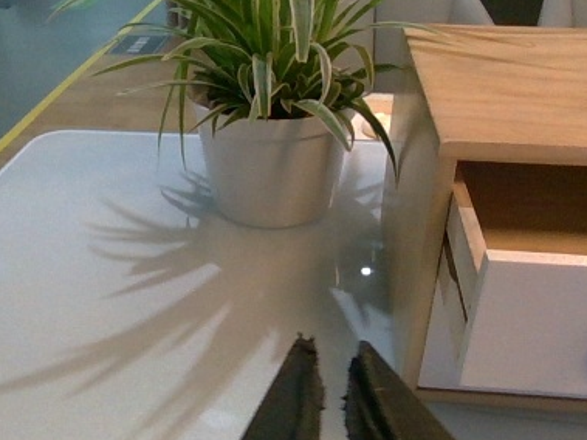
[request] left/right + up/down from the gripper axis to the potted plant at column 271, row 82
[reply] The gripper should go 0.7 cm to the left and 7.6 cm down.
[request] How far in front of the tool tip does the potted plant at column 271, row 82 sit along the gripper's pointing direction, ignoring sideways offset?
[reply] 41.3 cm or so.
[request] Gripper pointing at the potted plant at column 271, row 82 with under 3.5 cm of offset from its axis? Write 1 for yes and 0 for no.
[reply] 0
